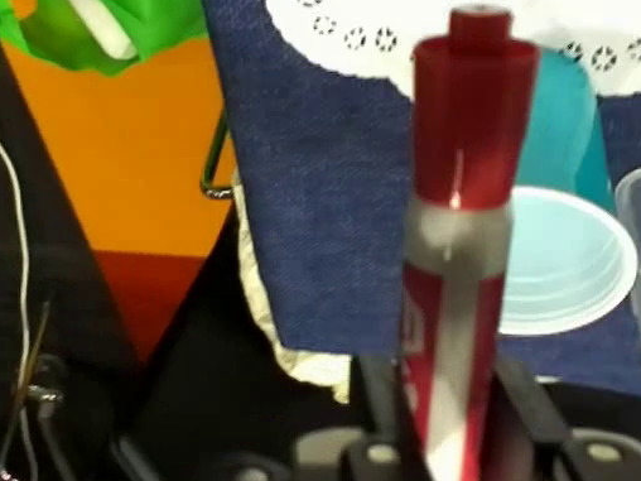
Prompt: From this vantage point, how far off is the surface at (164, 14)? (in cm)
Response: 107.2 cm, roughly.

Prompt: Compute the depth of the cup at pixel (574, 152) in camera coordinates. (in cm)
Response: It's about 40.6 cm away.

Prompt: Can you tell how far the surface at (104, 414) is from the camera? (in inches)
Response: The surface at (104, 414) sits about 82.4 in away.

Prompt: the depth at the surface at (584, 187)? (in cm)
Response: The depth is 39.0 cm.

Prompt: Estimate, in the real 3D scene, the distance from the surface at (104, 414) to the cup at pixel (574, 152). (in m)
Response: Somewhere around 1.846 m.

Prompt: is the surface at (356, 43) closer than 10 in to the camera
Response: No

